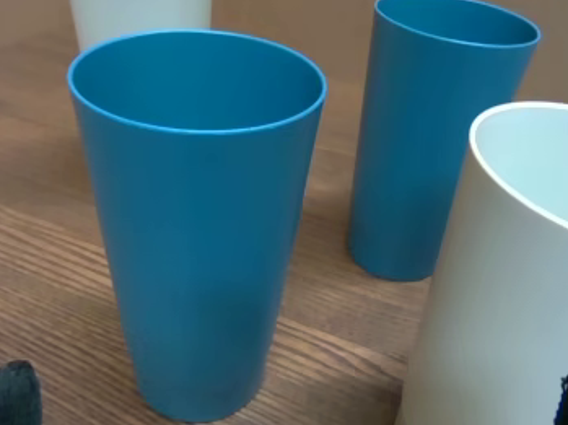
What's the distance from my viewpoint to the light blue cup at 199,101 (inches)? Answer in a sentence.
From the viewpoint of this photo, the light blue cup at 199,101 is 9.3 inches away.
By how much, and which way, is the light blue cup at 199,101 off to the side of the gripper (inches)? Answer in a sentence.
Laterally, the light blue cup at 199,101 lies away from the gripper tips by 1.9 inches to the left.
